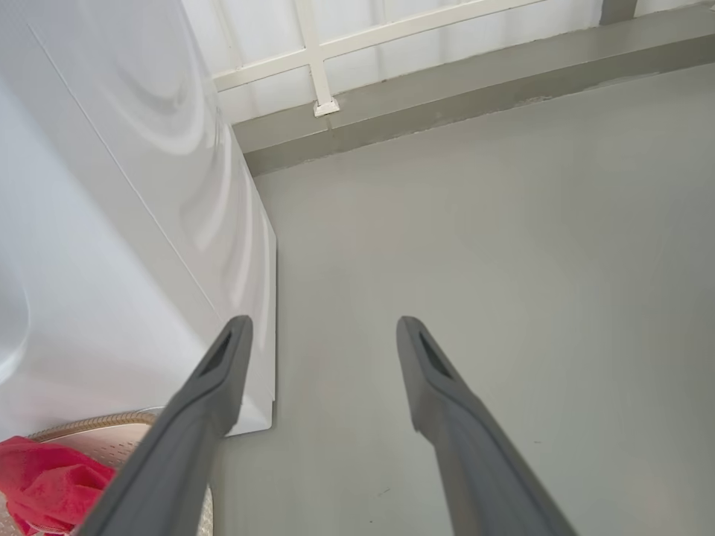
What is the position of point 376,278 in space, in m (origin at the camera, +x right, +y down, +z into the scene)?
(0.033, 0.021, 0.685)

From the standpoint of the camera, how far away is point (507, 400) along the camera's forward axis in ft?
1.566

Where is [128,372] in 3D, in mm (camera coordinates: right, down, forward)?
(-236, 107, 342)

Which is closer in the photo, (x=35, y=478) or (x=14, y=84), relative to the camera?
(x=14, y=84)

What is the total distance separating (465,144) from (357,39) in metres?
0.437

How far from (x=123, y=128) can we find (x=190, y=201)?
0.111m

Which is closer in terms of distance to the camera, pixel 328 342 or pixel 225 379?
pixel 225 379

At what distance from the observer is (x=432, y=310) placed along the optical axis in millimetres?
606

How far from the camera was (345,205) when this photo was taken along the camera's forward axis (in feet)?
2.913

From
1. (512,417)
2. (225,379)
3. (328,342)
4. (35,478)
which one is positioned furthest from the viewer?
(328,342)

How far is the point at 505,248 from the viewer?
2.241 feet

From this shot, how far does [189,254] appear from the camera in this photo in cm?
34.3

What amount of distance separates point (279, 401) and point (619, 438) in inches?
16.67

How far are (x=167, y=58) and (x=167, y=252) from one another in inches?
10.45

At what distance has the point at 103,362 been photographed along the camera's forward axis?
0.324 metres

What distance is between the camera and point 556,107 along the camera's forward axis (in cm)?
103.4

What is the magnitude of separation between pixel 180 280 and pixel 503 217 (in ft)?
2.043

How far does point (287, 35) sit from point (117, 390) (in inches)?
41.37

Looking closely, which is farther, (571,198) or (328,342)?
(571,198)

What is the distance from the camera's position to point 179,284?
31.2 cm

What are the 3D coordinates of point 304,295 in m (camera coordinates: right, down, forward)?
(-0.100, 0.052, 0.682)

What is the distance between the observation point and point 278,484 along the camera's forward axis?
1.433 feet

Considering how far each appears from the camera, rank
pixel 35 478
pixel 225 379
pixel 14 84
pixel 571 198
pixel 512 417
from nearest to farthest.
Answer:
1. pixel 225 379
2. pixel 14 84
3. pixel 35 478
4. pixel 512 417
5. pixel 571 198
